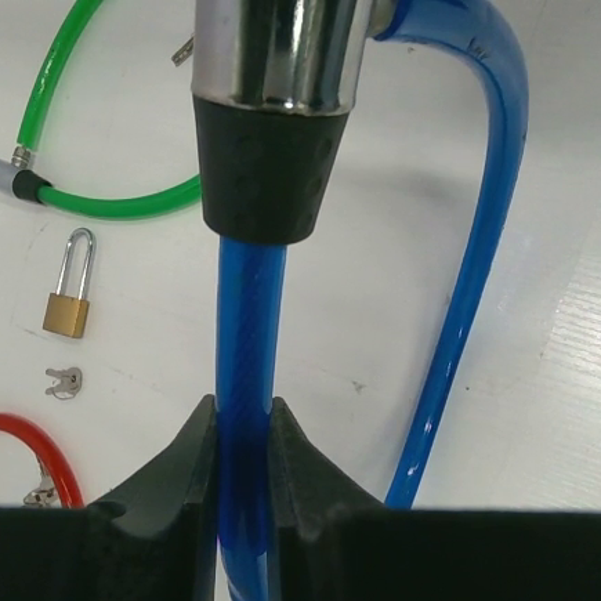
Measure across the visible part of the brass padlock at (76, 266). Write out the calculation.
Physical span ≈ 7.4 cm
Edges: (61, 335), (85, 228)
Apparent span = sqrt((85 - 61)^2 + (335 - 228)^2) = 110 px
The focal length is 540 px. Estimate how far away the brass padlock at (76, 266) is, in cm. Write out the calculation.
Depth = focal length * physical span / apparent span = 540 * 7.4 / 110 = 36.3 cm
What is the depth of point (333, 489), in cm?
8.3
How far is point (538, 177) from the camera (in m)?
0.241
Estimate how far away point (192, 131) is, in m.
0.328
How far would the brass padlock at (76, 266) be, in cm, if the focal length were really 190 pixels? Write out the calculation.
Depth = focal length * physical span / apparent span = 190 * 7.4 / 110 = 12.8 cm
